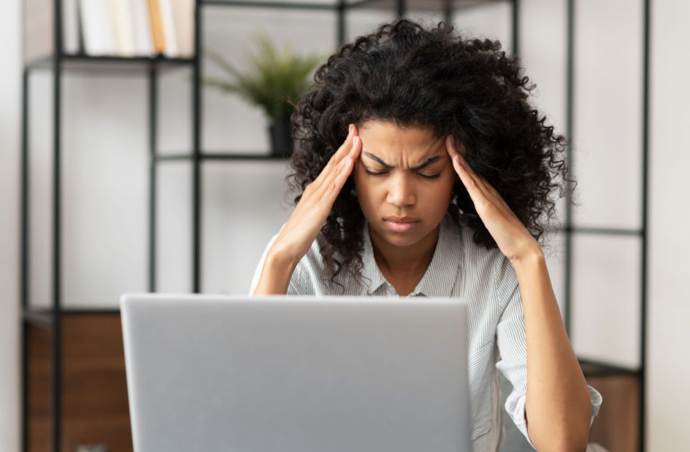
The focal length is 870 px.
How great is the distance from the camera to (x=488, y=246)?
153 cm

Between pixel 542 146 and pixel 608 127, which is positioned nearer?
pixel 542 146

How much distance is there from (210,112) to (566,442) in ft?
6.77

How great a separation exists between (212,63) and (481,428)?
73.7 inches

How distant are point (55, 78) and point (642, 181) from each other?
1.78 metres

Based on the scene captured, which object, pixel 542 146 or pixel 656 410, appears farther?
pixel 656 410

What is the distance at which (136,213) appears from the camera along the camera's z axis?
2919 mm

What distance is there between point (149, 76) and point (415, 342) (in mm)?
2176

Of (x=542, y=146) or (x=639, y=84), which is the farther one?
(x=639, y=84)

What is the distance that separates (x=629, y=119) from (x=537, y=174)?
4.85 ft

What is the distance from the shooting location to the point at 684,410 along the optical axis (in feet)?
8.66

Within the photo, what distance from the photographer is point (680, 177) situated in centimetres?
262

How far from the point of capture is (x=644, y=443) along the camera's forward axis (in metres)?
2.76

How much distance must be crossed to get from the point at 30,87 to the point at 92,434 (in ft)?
3.75

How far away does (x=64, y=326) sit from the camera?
2826 mm

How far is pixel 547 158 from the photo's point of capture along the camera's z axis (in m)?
1.60

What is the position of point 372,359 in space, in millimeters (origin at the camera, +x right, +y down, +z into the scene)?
(30, 143, 929)

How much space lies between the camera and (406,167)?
4.53 feet

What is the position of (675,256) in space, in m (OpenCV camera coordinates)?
(1.01, 0.09, 2.65)

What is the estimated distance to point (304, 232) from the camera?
1432mm

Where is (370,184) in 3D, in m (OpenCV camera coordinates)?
(0.04, -0.07, 1.41)
